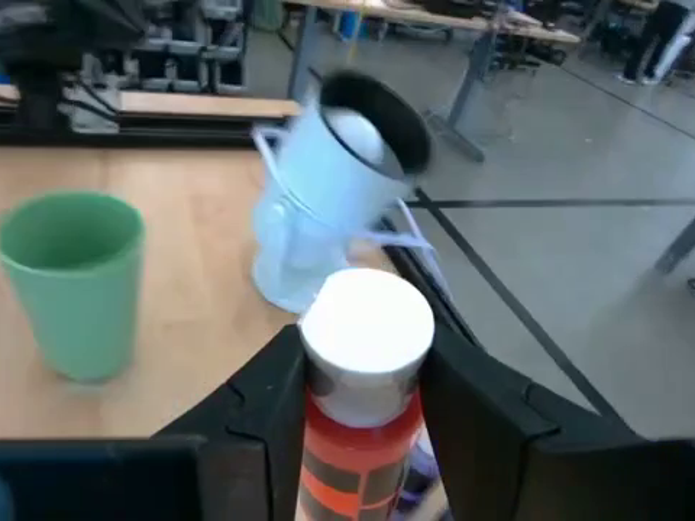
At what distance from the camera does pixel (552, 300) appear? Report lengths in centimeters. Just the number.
188
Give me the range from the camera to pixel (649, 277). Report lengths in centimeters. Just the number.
218
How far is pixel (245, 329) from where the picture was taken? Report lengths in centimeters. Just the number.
41
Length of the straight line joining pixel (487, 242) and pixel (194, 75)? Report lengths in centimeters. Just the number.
151
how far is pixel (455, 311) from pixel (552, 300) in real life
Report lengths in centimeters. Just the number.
158
